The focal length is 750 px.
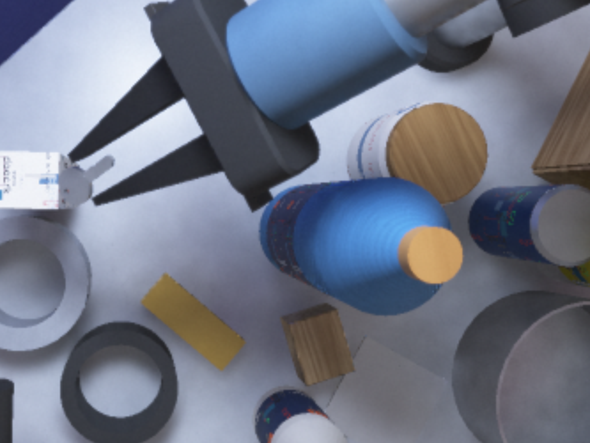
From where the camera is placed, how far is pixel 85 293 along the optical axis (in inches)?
24.78

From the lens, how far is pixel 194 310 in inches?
26.65

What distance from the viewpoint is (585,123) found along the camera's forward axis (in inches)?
27.83

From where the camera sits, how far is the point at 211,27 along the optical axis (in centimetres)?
37.0

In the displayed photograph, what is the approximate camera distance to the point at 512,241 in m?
0.668

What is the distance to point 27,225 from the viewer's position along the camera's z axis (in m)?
0.618

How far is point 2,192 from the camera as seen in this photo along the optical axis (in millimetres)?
485
